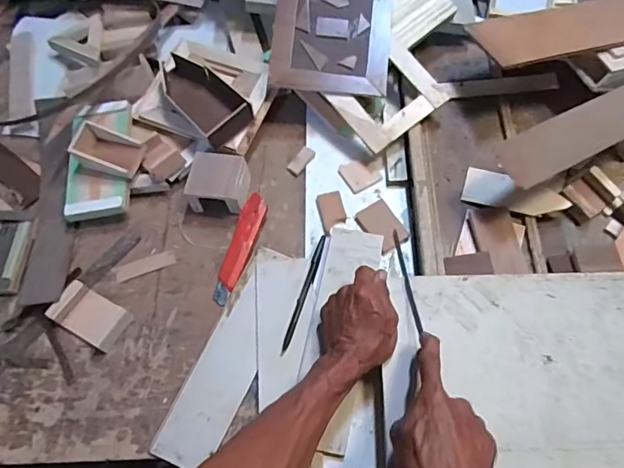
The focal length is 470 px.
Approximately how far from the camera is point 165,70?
27.65 inches

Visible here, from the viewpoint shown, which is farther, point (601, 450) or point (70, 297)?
point (70, 297)

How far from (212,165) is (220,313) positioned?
0.640 ft

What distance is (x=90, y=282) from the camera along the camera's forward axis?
0.615 meters

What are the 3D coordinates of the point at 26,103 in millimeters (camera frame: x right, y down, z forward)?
(-430, -198, 758)

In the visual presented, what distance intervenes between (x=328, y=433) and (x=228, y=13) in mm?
634

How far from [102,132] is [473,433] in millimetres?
575

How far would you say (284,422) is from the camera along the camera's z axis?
0.392 metres

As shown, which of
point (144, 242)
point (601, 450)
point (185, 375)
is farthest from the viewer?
point (144, 242)

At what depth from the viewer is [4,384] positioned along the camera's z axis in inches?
22.19

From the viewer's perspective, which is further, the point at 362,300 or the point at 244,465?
the point at 362,300

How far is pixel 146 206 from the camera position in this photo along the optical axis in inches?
26.16

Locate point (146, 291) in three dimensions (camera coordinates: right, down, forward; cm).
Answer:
(-20.4, 7.2, 61.0)

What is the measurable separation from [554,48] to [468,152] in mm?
167

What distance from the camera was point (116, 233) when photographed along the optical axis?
648 millimetres

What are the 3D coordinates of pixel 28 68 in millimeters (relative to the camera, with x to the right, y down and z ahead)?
(-428, -251, 762)

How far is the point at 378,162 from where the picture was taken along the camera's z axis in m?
0.662

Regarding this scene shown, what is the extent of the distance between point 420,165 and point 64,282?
47.2cm

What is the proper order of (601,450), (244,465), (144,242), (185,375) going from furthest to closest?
1. (144,242)
2. (185,375)
3. (601,450)
4. (244,465)

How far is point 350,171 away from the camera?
0.662m

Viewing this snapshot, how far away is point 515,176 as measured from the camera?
0.528 metres

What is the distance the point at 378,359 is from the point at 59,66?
2.181ft

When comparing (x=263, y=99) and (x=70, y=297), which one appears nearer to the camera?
(x=70, y=297)
